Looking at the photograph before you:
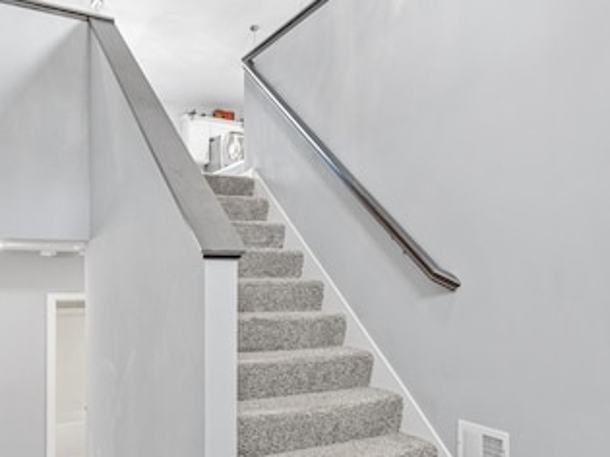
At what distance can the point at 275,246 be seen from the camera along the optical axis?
13.3 feet

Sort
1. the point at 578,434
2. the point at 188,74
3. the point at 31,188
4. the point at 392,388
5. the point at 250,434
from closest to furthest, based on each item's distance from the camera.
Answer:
the point at 578,434
the point at 250,434
the point at 392,388
the point at 31,188
the point at 188,74

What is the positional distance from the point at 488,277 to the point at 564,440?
0.70 metres

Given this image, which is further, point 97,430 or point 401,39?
point 97,430

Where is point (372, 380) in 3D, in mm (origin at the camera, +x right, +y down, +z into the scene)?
(353, 784, 3136)

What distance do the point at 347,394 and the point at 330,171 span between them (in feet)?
4.34

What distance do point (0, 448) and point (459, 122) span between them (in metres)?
5.14

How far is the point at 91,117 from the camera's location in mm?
3890

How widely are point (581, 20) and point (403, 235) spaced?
1.15m

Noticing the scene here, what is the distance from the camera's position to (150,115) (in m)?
2.85

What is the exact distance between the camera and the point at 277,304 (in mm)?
3487

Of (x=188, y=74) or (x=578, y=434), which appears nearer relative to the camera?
(x=578, y=434)

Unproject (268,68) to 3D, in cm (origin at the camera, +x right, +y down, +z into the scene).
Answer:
(-24, -111, 464)

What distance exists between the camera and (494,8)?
2.59 m

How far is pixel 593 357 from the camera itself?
202cm

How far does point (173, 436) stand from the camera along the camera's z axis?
2473mm

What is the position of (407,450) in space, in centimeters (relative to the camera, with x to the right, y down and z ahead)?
(45, 97, 262)

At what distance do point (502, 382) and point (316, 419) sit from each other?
32.6 inches

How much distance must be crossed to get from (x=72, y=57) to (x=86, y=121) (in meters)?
0.37

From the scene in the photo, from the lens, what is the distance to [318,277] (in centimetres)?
370

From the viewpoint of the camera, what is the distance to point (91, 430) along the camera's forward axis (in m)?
4.21

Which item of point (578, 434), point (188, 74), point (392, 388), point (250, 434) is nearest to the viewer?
point (578, 434)

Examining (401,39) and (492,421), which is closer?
(492,421)
